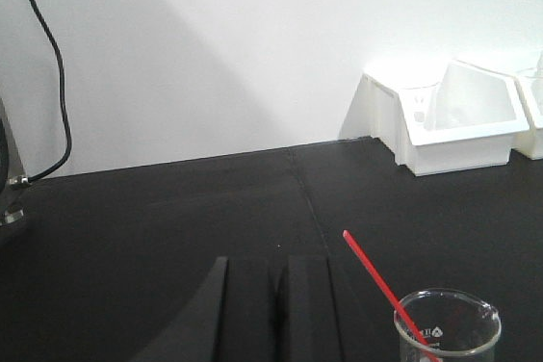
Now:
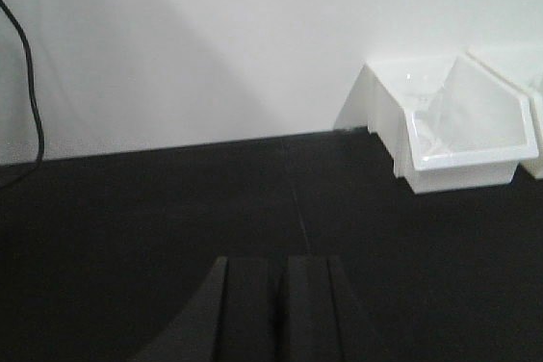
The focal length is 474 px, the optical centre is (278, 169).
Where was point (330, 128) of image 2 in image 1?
[335, 138]
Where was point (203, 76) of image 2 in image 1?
[216, 89]
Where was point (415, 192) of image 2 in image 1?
[416, 174]
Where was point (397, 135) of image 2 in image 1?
[395, 126]
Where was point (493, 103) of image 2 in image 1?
[483, 92]
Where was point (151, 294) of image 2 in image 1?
[166, 256]
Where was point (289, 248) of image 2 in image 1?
[297, 219]
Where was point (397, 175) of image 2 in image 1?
[398, 163]
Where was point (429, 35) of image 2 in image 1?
[421, 46]
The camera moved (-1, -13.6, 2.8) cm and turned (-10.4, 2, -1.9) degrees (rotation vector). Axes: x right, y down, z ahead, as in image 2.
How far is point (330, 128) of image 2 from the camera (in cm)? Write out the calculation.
Same point in image 1: (335, 138)
Lens distortion: small
Without the rotation = (335, 138) rotated by (10.4, -2, 1.9) degrees = (322, 52)
Disparity in y = 52 - 128 = -76 px
Pixels from centre = 52 - 169 = -117 px
Depth = (focal length · move down - pixels from centre · move ahead) / disparity = (474 · (-13.6) - (-117) · 2.8) / (-76) = (-6446.4 - (-327.6)) / (-76) = -6118.8 / (-76) = 80.5 cm
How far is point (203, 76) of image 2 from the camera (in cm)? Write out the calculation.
Same point in image 1: (216, 89)
Lens distortion: small
Without the rotation = (216, 89) rotated by (10.4, -2, 1.9) degrees = (200, -6)
Disparity in y = -6 - 76 = -82 px
Pixels from centre = -6 - 169 = -175 px
Depth = (focal length · move down - pixels from centre · move ahead) / disparity = (474 · (-13.6) - (-175) · 2.8) / (-82) = (-6446.4 - (-490)) / (-82) = -5956.4 / (-82) = 72.6 cm
